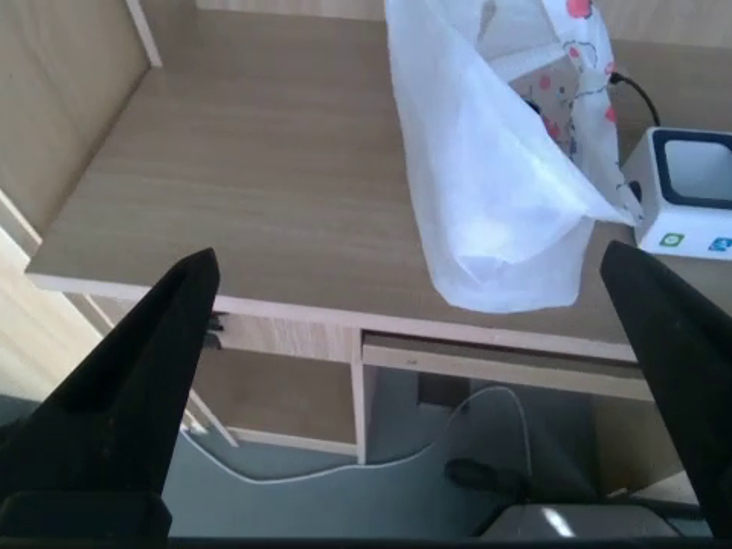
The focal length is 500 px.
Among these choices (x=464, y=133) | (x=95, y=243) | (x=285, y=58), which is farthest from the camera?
(x=285, y=58)

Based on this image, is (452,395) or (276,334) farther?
(452,395)

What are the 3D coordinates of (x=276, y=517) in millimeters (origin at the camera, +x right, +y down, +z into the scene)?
(-175, 472, 967)

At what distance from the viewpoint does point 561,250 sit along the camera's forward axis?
39.5 cm

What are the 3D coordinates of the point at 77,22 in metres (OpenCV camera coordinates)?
(-0.294, -0.256, 0.509)

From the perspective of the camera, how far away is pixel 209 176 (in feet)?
1.724

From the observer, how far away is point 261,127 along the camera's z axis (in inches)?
22.45

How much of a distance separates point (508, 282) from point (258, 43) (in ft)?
1.607

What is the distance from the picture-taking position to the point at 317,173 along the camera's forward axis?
530 mm

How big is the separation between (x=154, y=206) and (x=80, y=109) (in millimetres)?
148

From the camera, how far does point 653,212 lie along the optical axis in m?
0.452

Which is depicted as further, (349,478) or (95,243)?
(349,478)

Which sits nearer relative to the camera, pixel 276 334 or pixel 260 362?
pixel 276 334

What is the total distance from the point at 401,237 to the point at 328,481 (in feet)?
2.291

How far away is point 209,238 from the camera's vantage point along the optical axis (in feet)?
1.570

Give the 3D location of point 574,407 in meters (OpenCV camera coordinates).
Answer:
(0.450, 0.291, 1.100)

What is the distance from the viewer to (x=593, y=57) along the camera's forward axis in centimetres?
47.0

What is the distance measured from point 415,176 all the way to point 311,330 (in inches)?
7.21

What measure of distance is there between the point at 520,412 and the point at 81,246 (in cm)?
92.2

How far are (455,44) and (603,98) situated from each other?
0.199m

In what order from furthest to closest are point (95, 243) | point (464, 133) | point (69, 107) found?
point (69, 107)
point (95, 243)
point (464, 133)

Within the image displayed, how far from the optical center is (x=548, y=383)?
546 millimetres

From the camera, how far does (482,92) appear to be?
1.038ft
